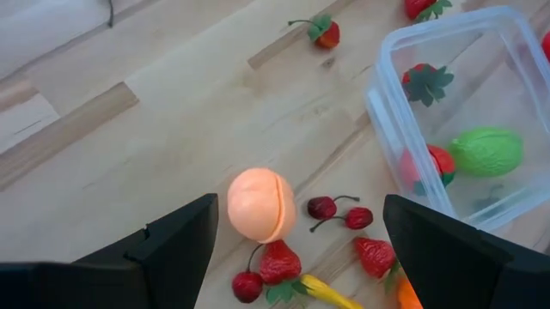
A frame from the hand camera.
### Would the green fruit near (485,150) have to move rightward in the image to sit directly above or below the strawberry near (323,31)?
no

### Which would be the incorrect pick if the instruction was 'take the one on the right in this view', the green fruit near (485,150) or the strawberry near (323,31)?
the strawberry

